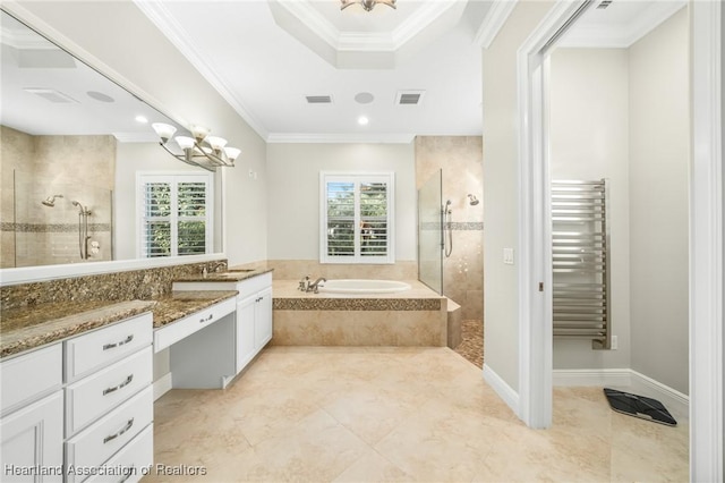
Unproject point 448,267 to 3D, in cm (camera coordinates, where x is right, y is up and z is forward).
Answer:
(135, -40, 466)

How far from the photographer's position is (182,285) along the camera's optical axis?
2.37 m

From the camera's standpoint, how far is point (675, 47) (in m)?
2.10

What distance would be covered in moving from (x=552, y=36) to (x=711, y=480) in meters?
2.10

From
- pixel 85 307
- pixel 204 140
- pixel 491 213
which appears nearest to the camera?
pixel 85 307

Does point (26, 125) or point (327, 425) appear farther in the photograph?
point (327, 425)

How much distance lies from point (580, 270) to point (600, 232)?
34 centimetres

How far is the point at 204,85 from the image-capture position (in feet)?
9.35

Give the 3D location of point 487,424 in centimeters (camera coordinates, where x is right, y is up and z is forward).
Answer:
(80, -117, 189)

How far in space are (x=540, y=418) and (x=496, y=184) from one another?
160 centimetres

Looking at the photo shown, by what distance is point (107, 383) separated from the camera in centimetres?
117

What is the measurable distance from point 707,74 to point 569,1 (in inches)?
37.3

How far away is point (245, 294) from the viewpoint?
262 centimetres

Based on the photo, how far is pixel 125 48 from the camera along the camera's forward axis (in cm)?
191

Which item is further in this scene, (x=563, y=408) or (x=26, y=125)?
(x=563, y=408)

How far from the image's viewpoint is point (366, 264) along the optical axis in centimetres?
479

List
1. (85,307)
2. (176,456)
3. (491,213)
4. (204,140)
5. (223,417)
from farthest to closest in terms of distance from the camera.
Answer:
(204,140) > (491,213) > (223,417) > (176,456) > (85,307)

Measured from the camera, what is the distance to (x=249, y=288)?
2.71m

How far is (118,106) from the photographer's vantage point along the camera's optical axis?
186 centimetres

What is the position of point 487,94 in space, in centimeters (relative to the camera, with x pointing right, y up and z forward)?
(102, 119, 240)

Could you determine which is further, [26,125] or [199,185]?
[199,185]

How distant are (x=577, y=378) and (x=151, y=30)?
4.24 m

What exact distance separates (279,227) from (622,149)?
14.0 feet
